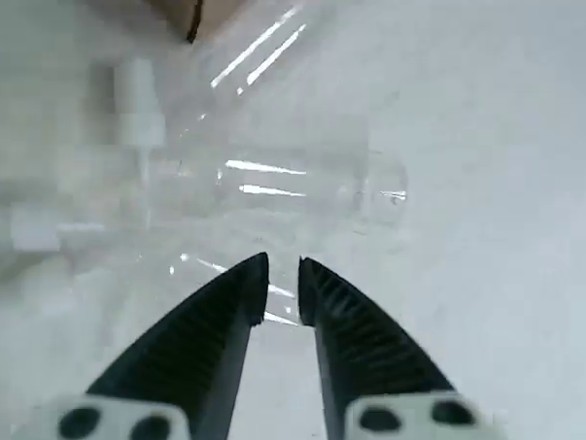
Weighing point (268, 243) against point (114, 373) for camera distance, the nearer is point (114, 373).
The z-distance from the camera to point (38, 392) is 0.191 m.
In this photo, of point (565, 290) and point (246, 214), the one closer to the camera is point (246, 214).
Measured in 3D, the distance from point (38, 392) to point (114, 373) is 0.136 m.
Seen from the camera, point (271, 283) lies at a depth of 0.224 m.
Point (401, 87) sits 0.250 m from the camera.
